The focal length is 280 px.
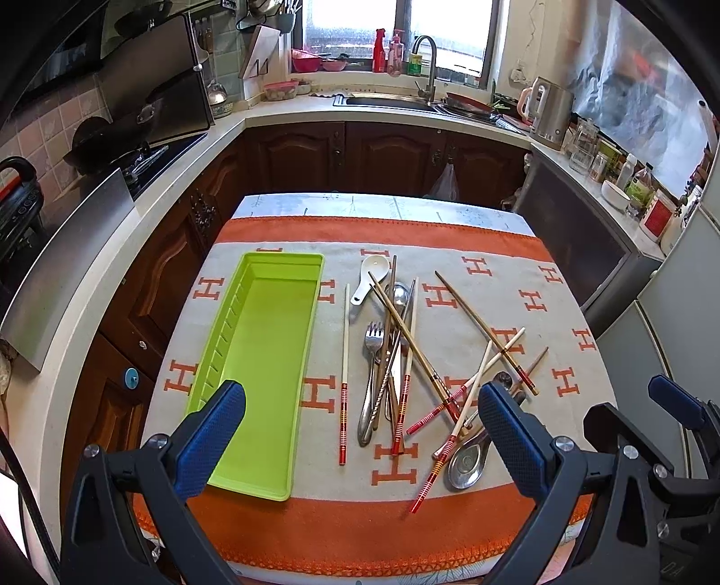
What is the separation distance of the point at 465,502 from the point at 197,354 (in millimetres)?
366

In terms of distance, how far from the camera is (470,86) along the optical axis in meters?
1.072

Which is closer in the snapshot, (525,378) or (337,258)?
(525,378)

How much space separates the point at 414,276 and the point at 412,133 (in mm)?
702

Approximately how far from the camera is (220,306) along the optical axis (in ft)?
1.004

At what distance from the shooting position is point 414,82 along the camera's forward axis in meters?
1.048

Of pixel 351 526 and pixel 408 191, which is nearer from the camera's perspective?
pixel 351 526

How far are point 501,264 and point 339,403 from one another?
0.370 meters

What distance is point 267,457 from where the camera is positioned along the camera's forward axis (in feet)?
0.805

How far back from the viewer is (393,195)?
40.47 inches

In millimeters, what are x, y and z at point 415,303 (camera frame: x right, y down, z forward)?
(79, -2, 380)

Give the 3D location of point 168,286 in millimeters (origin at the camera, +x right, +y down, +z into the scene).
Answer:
(-396, -38, 478)

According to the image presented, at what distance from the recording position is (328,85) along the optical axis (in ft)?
3.470

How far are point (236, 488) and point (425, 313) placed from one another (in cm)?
31.2

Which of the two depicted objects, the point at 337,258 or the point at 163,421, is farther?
the point at 337,258

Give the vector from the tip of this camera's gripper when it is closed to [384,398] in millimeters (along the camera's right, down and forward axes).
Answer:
(29, 69, 165)

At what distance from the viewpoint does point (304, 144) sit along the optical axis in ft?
2.774

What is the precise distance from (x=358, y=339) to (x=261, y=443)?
17.2 centimetres

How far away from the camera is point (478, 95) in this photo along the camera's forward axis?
1.081 metres

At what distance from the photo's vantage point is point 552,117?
2.363 ft

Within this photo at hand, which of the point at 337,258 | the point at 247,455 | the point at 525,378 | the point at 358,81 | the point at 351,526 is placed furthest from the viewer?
the point at 358,81

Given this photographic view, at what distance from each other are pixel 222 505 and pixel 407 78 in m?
1.638

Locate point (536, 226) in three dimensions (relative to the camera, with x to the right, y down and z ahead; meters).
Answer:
(0.679, -0.299, 0.867)

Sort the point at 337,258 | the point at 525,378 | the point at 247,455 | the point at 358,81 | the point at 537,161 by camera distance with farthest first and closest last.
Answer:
1. the point at 358,81
2. the point at 537,161
3. the point at 337,258
4. the point at 525,378
5. the point at 247,455

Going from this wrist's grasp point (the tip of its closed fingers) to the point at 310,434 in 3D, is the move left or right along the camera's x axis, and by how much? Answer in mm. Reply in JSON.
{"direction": "left", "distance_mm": 50}

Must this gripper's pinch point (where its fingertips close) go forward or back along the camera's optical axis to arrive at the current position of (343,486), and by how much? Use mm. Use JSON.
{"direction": "forward", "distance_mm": 104}

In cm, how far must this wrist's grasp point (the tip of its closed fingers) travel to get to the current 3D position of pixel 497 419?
6.8
